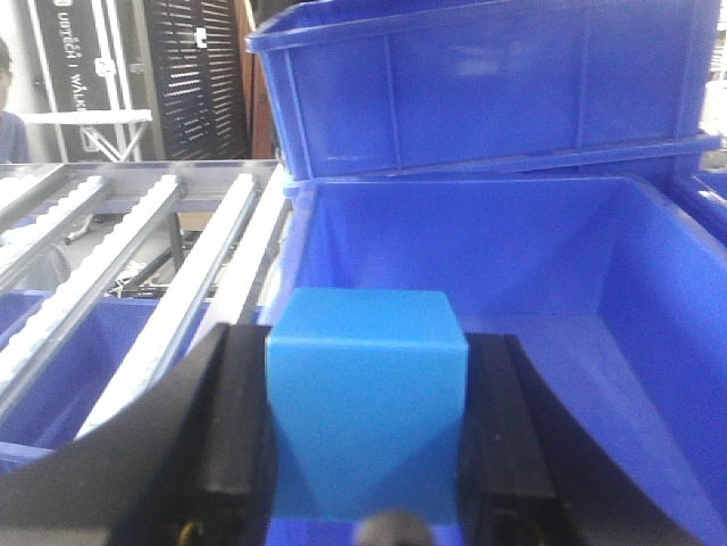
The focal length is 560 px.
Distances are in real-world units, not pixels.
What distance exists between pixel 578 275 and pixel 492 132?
18.5cm

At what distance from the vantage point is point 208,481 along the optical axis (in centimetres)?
8.1

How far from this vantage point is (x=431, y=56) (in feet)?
1.799

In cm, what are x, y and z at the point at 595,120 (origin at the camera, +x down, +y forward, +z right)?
(-13.0, 57.1, 25.1)

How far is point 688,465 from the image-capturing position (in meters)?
0.454

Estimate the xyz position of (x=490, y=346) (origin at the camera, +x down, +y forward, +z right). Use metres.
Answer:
(0.019, 0.108, 0.027)

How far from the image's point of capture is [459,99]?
568 millimetres

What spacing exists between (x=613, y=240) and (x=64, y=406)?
2.994 feet

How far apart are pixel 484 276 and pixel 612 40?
0.867ft

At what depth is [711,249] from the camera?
1.416 feet

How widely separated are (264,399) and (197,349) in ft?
0.057

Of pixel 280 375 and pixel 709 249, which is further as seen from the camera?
pixel 709 249

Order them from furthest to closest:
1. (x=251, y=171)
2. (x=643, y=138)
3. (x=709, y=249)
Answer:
(x=251, y=171), (x=643, y=138), (x=709, y=249)

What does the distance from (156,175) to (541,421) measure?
3.503 ft

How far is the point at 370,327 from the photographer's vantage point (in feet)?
0.335

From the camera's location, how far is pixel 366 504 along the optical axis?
10.5cm

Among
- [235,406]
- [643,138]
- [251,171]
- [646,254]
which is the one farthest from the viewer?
[251,171]

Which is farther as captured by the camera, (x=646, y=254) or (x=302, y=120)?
(x=302, y=120)

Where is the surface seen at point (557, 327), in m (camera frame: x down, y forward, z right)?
(0.087, 0.619, 0.230)

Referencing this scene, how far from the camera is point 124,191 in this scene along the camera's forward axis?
3.550 ft

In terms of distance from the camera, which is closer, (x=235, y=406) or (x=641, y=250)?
(x=235, y=406)

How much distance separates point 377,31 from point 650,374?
409 millimetres

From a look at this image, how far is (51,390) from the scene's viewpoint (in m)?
0.957
